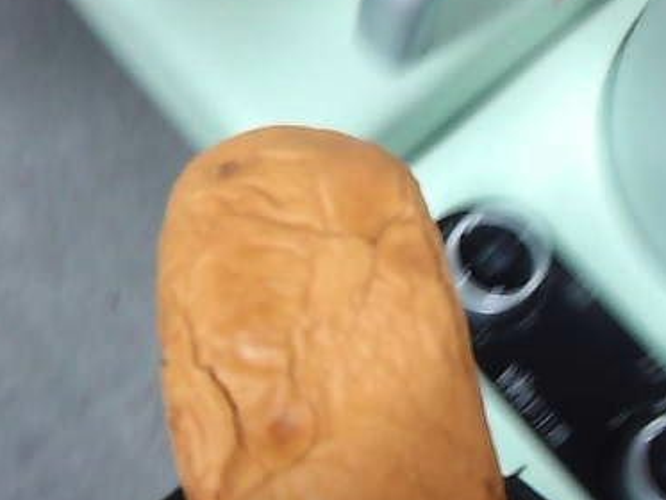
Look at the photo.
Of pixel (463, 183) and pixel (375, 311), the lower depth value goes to pixel (375, 311).
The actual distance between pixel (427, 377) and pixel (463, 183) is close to 18 cm.
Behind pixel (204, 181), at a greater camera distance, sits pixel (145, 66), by 18 cm.
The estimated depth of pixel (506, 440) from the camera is 26 cm.
